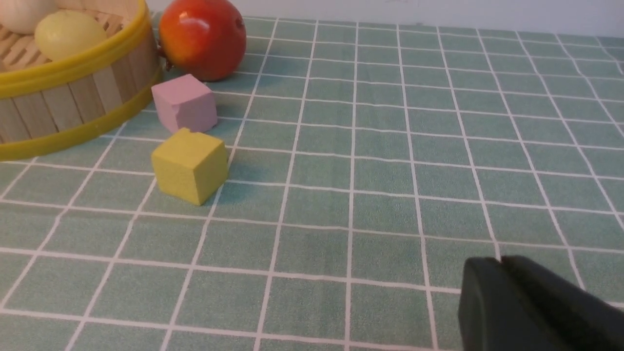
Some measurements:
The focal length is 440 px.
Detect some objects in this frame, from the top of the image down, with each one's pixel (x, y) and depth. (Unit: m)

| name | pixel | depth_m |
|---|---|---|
| pale yellow ball | [62, 34] | 0.372 |
| red apple | [205, 39] | 0.382 |
| pink cube | [184, 101] | 0.342 |
| round wooden basket | [47, 107] | 0.323 |
| yellow cube | [190, 167] | 0.286 |

